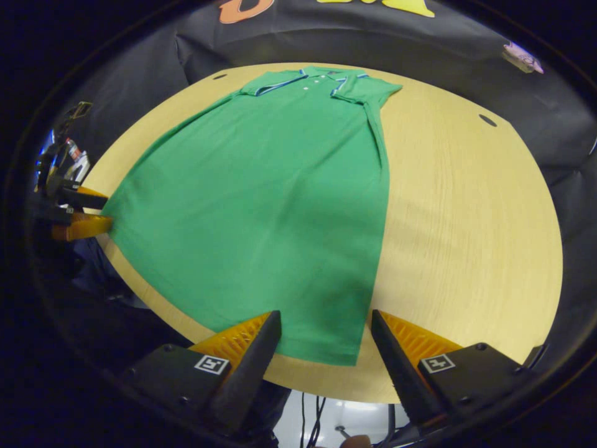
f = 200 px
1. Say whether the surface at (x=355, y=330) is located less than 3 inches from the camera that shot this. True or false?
false
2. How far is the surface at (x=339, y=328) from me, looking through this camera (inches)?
5.0 inches
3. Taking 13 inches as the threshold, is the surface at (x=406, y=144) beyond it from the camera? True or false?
false
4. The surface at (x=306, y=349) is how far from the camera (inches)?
4.9 inches
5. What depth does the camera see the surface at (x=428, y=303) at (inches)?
5.0 inches
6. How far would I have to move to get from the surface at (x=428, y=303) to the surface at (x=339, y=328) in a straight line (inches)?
3.1 inches
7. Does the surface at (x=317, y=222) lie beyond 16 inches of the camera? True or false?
false
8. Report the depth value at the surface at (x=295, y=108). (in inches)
10.4 inches
